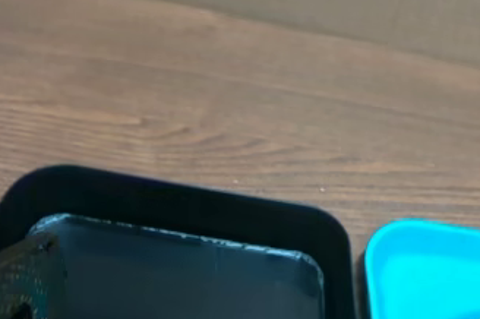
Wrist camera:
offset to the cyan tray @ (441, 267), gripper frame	3.9 inches right, 7.0 inches down, 6.5 inches forward
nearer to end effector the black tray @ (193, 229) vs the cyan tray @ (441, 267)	The black tray
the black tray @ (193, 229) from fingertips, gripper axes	2.4 inches left, 5.1 inches down, 5.9 inches forward
